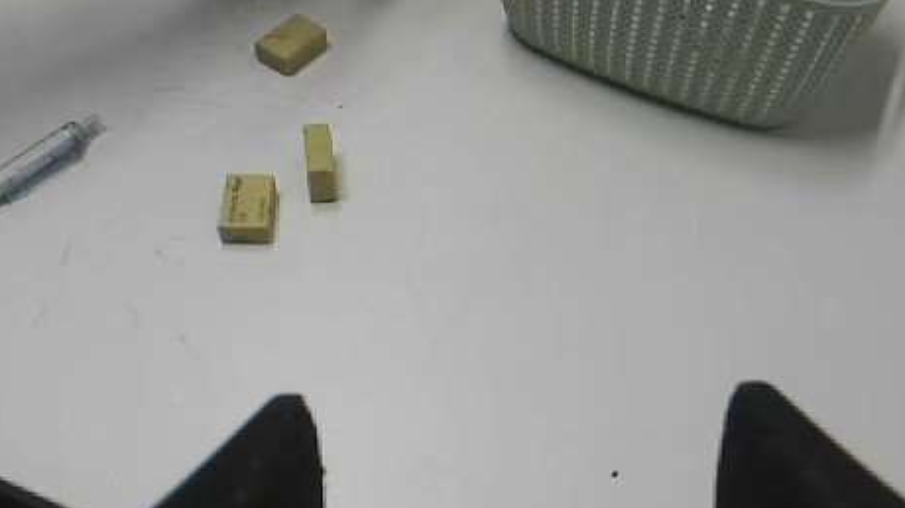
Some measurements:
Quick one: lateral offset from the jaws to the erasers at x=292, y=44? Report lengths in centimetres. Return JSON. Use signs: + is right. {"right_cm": -11.2}
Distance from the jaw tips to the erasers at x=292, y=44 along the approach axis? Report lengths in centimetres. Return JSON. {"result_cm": 39.9}
